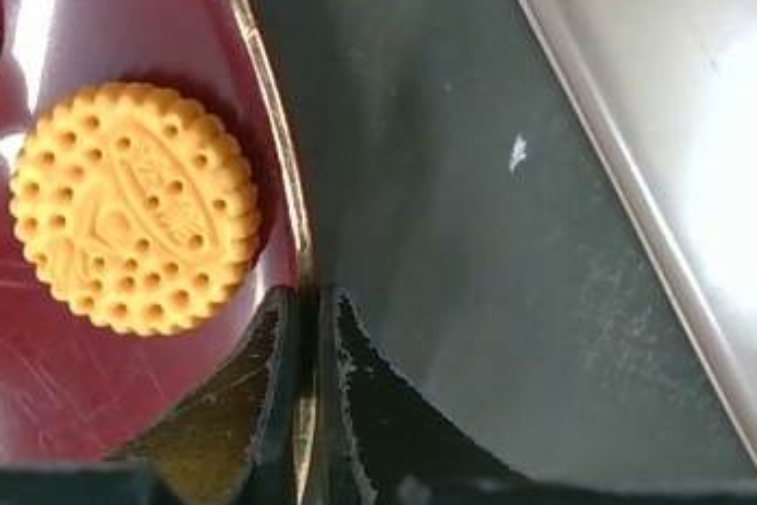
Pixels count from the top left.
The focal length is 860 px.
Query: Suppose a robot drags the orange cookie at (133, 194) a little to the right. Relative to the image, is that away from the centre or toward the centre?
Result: toward the centre
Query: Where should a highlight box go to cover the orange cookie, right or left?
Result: left
